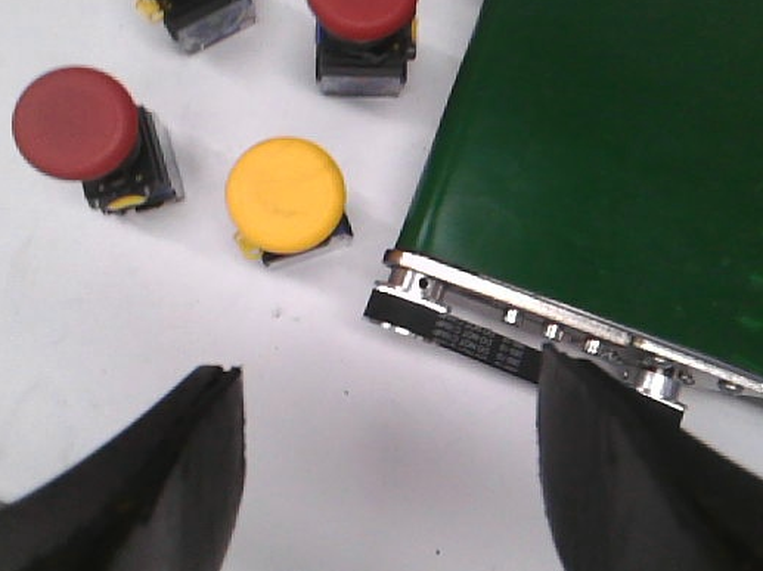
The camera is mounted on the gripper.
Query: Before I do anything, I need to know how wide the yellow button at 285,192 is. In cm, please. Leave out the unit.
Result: 4
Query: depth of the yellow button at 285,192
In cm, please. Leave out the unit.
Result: 23
